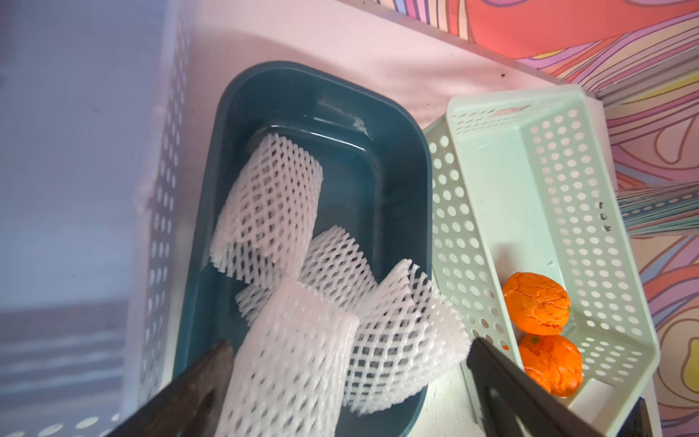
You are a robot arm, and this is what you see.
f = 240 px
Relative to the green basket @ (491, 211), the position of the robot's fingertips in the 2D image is lower.
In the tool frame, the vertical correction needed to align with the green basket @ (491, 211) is 56 mm down.
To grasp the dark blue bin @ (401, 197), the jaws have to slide right.
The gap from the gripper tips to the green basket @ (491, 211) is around 304 mm.
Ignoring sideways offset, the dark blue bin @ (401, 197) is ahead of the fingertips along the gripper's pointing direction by 151 mm.
